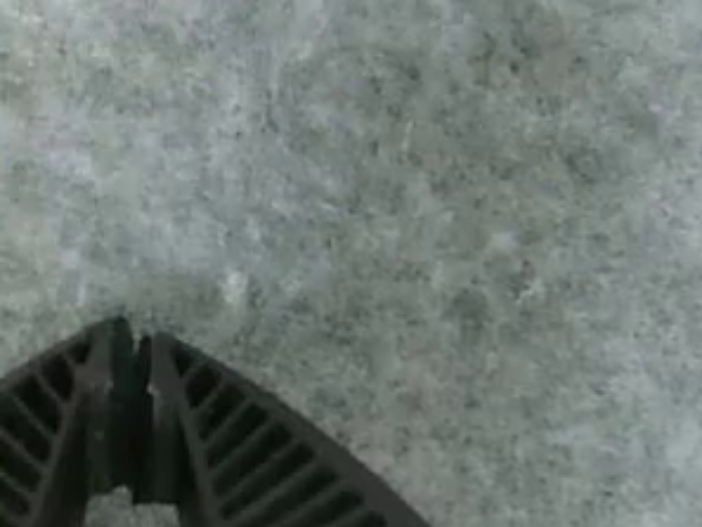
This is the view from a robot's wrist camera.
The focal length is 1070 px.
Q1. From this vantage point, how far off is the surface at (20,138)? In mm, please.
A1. Around 132 mm.

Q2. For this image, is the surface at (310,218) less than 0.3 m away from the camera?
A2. yes

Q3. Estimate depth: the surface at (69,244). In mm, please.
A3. The camera is 133 mm from the surface at (69,244).

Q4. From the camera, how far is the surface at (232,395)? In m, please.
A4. Somewhere near 0.118 m.

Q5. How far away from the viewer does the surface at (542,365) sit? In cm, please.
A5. Maybe 16.1 cm.

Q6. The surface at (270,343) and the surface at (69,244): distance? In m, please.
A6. It's about 0.030 m.

